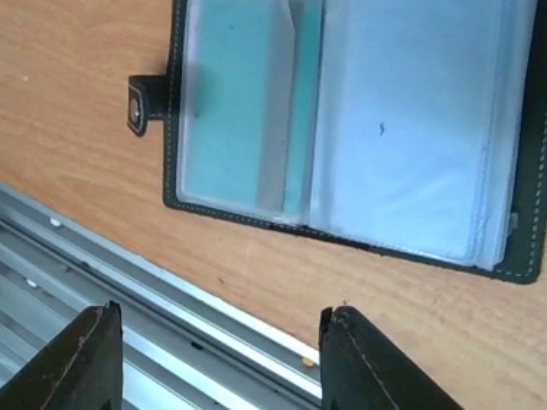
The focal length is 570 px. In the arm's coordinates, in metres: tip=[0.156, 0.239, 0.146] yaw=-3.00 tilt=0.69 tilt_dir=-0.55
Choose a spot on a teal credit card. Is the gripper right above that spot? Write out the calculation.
Teal credit card: at (235, 96)
Where the gripper would land: (411, 220)
Offset right in the picture ≈ -0.072 m
Offset up in the picture ≈ 0.046 m
Picture right, in the arm's axes = (cos(yaw), sin(yaw)) = (cos(-3.00), sin(-3.00)) = (-0.990, -0.141)
Picture up, in the arm's axes = (-sin(yaw), cos(yaw)) = (0.141, -0.990)
Move = offset right × picture right + offset up × picture up = -0.072 × (-0.990, -0.141) + 0.046 × (0.141, -0.990) = (0.078, -0.035) m
New position = tip + move = (0.156, 0.239) + (0.078, -0.035) = (0.234, 0.204) m
Distance to move = √(0.078² + (-0.035)²) = 0.085 m
Lined up (within 0.02 m)? 0.085 ≥ 0.02, so no
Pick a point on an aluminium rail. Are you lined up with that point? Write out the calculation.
Aluminium rail: at (48, 269)
Where the gripper would land: (411, 220)
Offset right in the picture ≈ -0.205 m
Offset up in the picture ≈ -0.050 m
Picture right, in the arm's axes = (cos(yaw), sin(yaw)) = (cos(-3.00), sin(-3.00)) = (-0.990, -0.141)
Picture up, in the arm's axes = (-sin(yaw), cos(yaw)) = (0.141, -0.990)
Move = offset right × picture right + offset up × picture up = -0.205 × (-0.990, -0.141) + (-0.050) × (0.141, -0.990) = (0.196, 0.078) m
New position = tip + move = (0.156, 0.239) + (0.196, 0.078) = (0.352, 0.317) m
Distance to move = √(0.196² + 0.078²) = 0.211 m
Lined up (within 0.02 m)? 0.211 ≥ 0.02, so no
